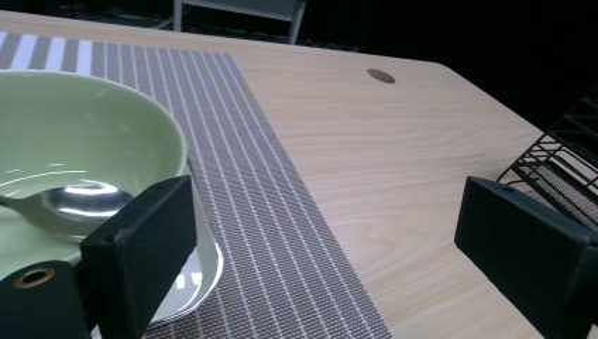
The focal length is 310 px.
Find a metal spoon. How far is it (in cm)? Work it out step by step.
Pixel: (78, 202)
Endpoints: (64, 186), (73, 241)
Apparent size = sqrt((73 - 64)^2 + (241 - 186)^2) = 56 px
Actual size: about 2.9 cm
Depth = focal length * actual size / apparent size = 310 * 2.9 / 56 = 16.1 cm
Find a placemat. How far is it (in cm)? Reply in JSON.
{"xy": [247, 184], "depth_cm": 23.6}
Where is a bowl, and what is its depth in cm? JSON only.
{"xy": [78, 141], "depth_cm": 17.4}
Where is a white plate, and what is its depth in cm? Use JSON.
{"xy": [191, 278], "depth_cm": 16.7}
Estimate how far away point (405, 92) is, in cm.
47.6
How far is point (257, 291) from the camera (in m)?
0.176
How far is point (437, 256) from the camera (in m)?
0.236
